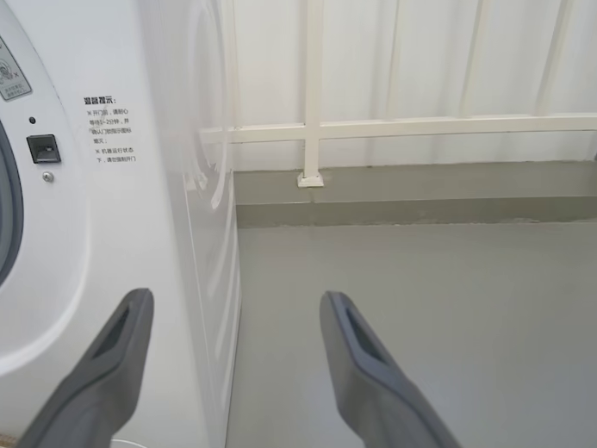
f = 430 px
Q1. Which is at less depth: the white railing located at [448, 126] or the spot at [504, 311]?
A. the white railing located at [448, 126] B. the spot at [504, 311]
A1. B

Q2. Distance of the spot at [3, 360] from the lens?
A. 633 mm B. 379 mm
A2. B

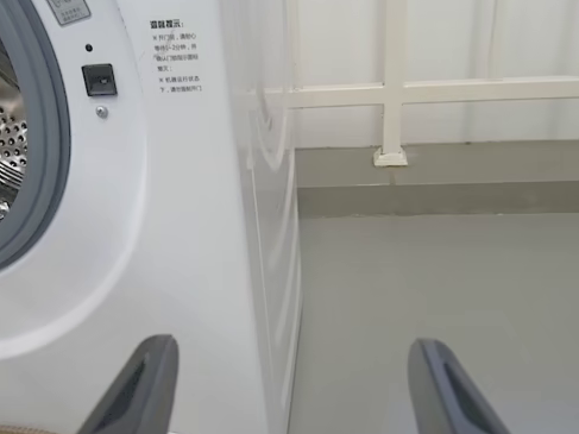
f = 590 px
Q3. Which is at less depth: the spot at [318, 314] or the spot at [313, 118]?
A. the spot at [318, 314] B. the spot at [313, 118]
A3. A

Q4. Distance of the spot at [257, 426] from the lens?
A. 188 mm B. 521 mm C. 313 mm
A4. B

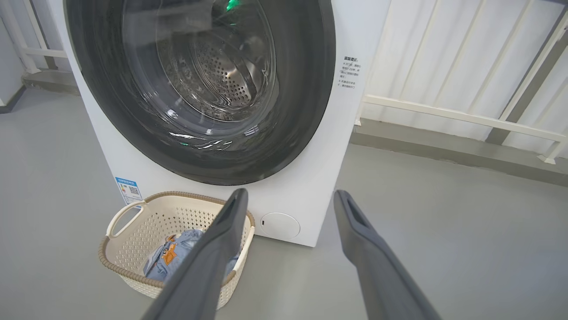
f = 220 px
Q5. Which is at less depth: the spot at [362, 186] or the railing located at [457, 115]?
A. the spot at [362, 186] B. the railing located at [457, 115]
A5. A

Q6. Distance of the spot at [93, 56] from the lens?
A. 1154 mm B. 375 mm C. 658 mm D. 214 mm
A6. B

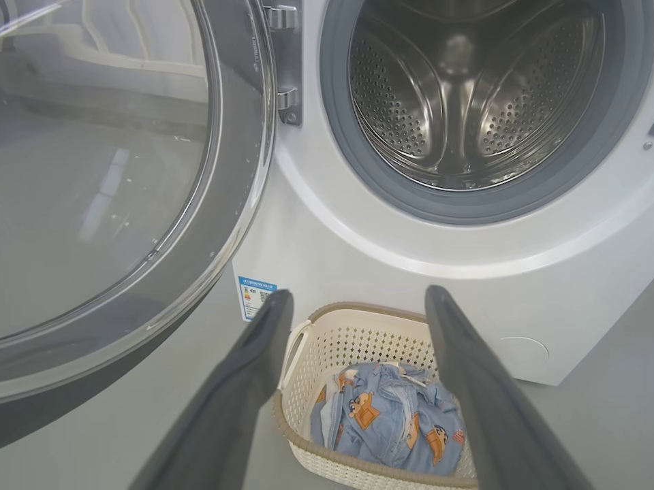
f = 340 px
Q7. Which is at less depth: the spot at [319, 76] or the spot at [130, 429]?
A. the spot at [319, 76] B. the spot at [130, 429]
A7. A

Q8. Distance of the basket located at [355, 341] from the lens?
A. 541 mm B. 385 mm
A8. A

